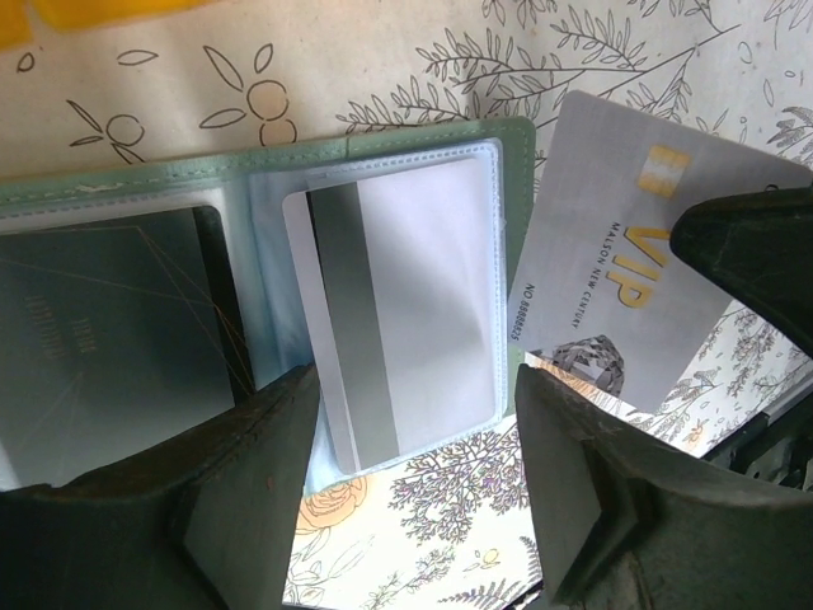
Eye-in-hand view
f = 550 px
Under 4 centimeters from my fingertips to the silvery card at <614, 310>? no
lateral delta fingertips to the card holder at <12, 308>
Measure in centimetres. Leave out the unit. Use signs: + is right. -8.5
Need depth of the card holder at <12, 308> from the camera. Measure in centimetres. Leave out the unit. 11.3
